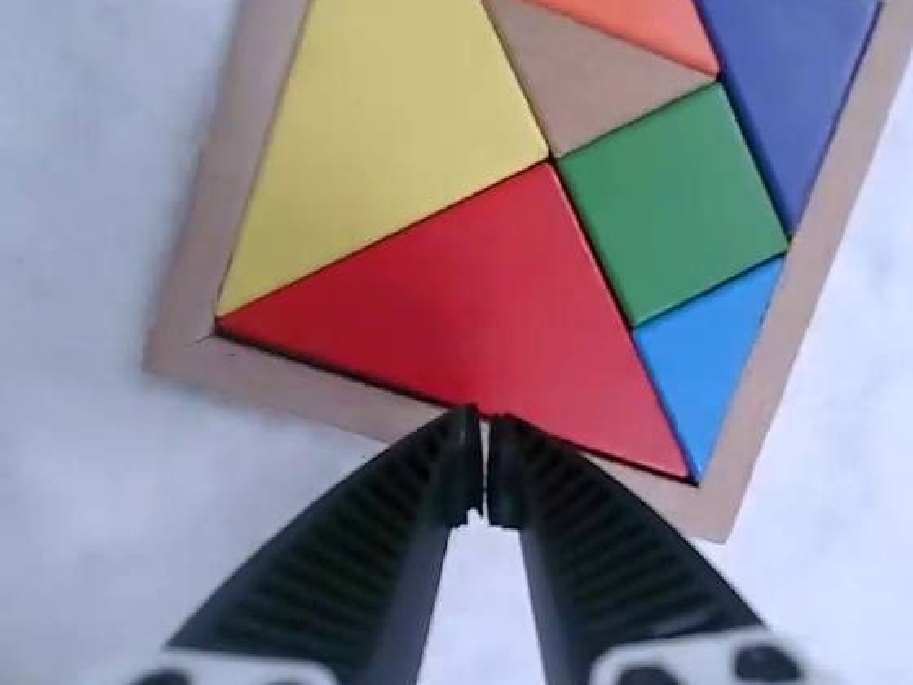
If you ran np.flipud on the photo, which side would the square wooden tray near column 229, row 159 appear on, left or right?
Left
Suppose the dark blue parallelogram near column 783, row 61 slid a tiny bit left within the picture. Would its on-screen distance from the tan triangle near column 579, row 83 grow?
No
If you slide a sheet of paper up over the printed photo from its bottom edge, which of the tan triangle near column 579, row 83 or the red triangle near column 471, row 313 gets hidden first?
The red triangle
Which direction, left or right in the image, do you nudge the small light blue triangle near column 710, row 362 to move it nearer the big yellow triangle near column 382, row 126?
Left
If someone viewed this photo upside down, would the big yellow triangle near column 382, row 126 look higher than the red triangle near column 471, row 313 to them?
No
